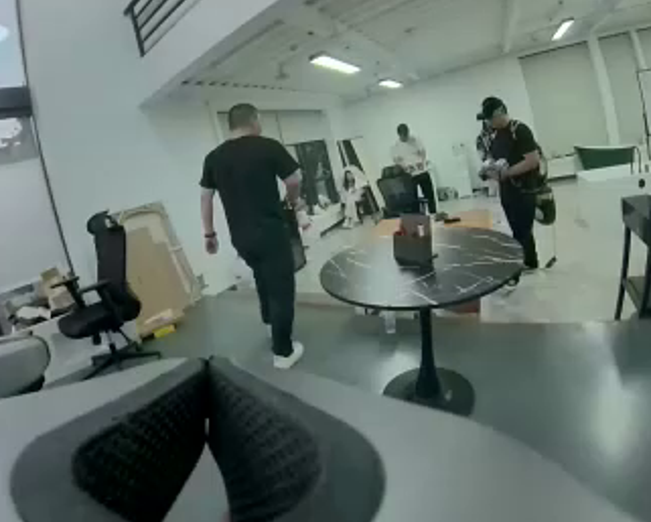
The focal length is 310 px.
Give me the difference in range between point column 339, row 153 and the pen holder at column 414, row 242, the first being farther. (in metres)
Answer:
6.05
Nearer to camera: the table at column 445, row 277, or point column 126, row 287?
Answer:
table at column 445, row 277
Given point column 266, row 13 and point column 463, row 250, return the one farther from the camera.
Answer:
point column 266, row 13
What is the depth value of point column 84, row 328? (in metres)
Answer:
1.74
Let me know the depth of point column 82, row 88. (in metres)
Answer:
2.27
